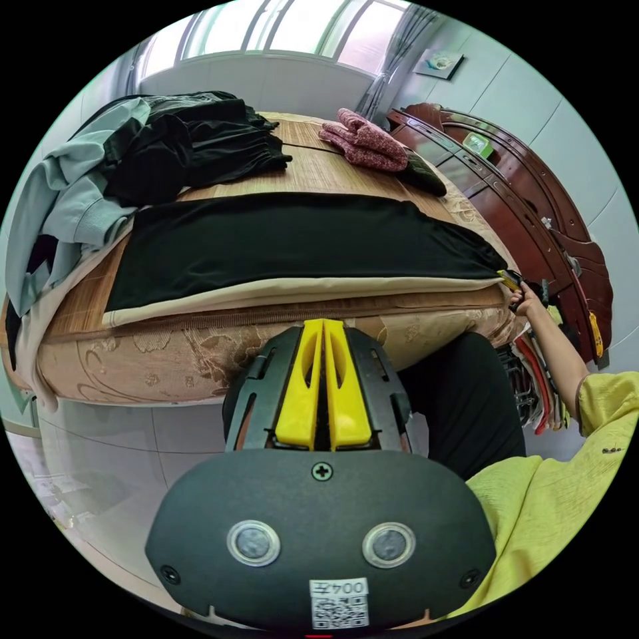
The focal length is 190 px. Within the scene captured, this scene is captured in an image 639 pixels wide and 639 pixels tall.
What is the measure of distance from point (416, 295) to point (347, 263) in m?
0.208

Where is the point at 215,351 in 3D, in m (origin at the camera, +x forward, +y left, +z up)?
(0.302, 0.194, -0.048)

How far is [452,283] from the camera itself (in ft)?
1.484

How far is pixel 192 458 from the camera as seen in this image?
0.718 meters

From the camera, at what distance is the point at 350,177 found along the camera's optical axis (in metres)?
0.693

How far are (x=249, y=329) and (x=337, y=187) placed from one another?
2.136 feet

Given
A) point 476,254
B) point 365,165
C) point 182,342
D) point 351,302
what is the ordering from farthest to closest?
point 365,165
point 476,254
point 351,302
point 182,342

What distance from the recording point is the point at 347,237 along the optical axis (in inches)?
18.53

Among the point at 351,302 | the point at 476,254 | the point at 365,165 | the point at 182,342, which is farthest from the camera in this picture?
the point at 365,165

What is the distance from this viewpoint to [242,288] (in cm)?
32.9

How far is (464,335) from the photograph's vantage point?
53.1cm

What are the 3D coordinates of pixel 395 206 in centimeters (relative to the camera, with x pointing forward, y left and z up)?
(58.7, -26.6, 44.3)

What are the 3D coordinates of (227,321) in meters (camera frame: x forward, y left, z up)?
(0.308, 0.170, 0.006)

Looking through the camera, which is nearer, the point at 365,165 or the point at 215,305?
the point at 215,305

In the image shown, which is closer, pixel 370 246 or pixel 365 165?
pixel 370 246

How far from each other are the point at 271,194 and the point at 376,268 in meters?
0.380

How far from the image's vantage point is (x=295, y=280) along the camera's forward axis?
353 millimetres

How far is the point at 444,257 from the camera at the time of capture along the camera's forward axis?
1.985 ft

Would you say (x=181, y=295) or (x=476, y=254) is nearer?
(x=181, y=295)

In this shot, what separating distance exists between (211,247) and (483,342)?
0.825 metres

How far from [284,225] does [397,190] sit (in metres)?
0.751

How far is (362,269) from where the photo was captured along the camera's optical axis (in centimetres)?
42.3

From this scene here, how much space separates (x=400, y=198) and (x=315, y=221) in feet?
1.893
